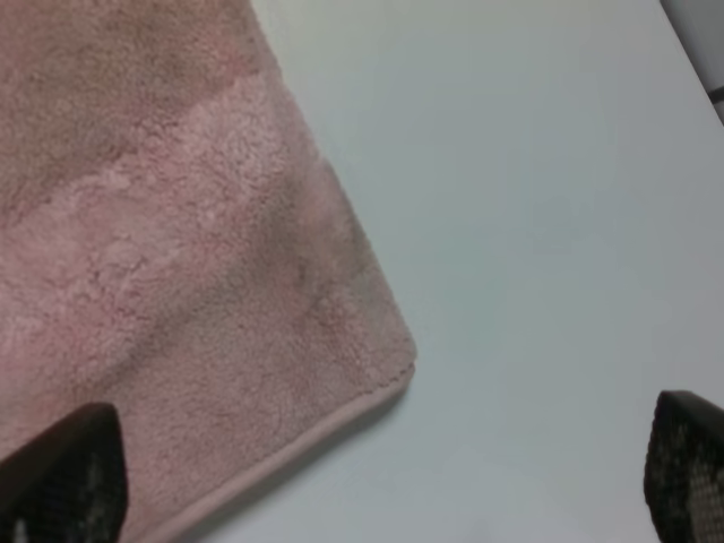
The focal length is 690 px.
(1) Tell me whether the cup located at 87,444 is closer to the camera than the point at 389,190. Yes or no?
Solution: I can't see the cup here.
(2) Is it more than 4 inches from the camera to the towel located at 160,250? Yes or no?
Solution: yes
